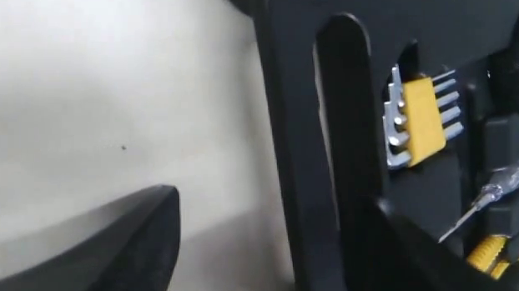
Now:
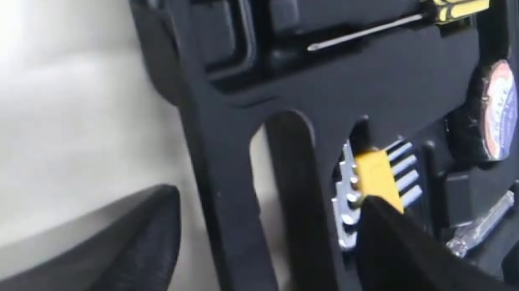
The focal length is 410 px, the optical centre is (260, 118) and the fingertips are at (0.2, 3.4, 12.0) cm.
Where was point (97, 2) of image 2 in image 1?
out of view
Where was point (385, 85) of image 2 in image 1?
[435, 13]
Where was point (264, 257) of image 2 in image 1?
[319, 143]
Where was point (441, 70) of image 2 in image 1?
[488, 9]
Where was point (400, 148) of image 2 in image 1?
[444, 83]
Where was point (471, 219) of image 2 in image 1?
[508, 165]
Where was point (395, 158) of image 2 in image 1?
[439, 91]
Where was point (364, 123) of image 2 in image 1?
[414, 47]
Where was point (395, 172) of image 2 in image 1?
[440, 104]
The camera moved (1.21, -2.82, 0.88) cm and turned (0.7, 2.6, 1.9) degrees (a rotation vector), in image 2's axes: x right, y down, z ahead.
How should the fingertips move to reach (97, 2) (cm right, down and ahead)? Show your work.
In image 1: out of view, so can't triangulate
Depth ≈ 11.2 cm
Right of the camera = (x - centre x) × depth / focal length = (97 - 260) × 11.2 / 410 = -4.5 cm
Down from the camera = (y - centre y) × depth / focal length = (2 - 118) × 11.2 / 410 = -3.2 cm
Offset = (right, down, depth) - fingertips = (-4.5, -3.2, 11.2) - (0.2, 3.4, 12.0) = (-4.7, -6.6, -0.8) cm
Between the fingers? no
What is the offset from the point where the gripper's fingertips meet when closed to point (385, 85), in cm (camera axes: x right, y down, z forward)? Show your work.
In image 1: (435, 13)
Lens distortion: small
Corrected for the turn = (435, 13) rotated by (-0.7, -2.6, -1.9) degrees = (410, 15)
Disparity in y = 15 - 85 = -70 px
Pixels from centre = 15 - 118 = -103 px
Depth = (focal length × move down - pixels from centre × move ahead) / disparity = (410 × (-2.82) - (-103) × 0.88) / (-70) = (-1156.2 - (-90.64)) / (-70) = -1065.56 / (-70) = 15.2 cm
Right of the camera = (x - centre x) × depth / focal length = (385 - 260) × 15.2 / 410 = 4.6 cm
Down from the camera = (y - centre y) × depth / focal length = (85 - 118) × 15.2 / 410 = -1.2 cm
Offset = (right, down, depth) - fingertips = (4.6, -1.2, 15.2) - (0.2, 3.4, 12.0) = (4.4, -4.6, 3.2) cm
Between the fingers? no
